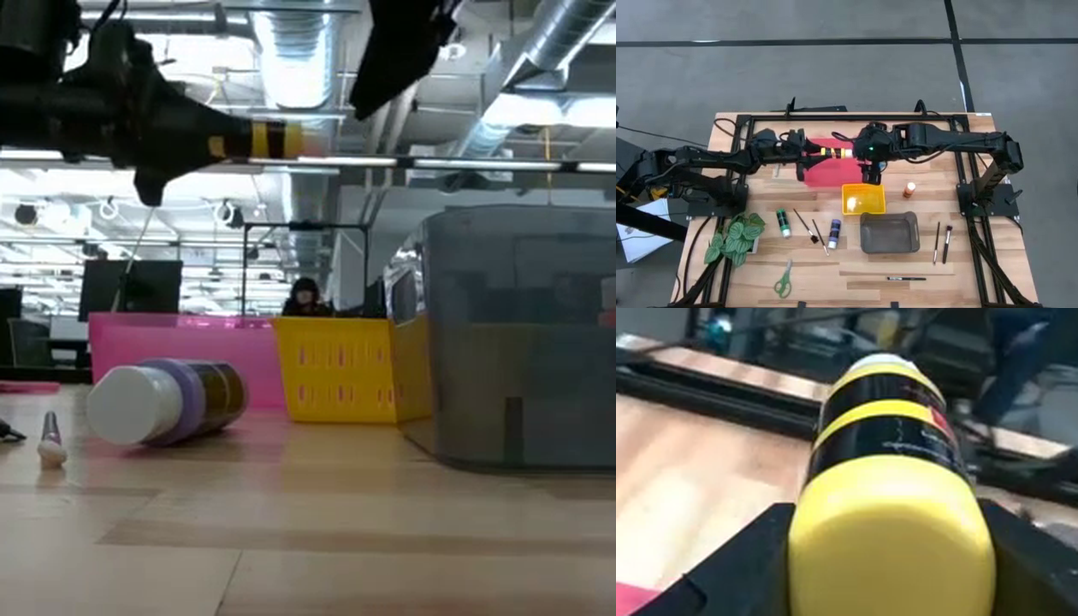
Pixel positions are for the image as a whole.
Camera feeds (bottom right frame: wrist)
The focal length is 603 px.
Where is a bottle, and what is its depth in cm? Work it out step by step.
Pixel: (888, 524)
Opposite edges: (794, 516), (982, 516)
Apparent span = 982 - 794 = 188 px
Physical span ~ 2.9 cm
Distance from the camera = focal length * physical span / apparent span = 603 * 2.9 / 188 = 9.3 cm
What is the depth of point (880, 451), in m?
0.102
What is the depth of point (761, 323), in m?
1.944
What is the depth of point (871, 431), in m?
0.110
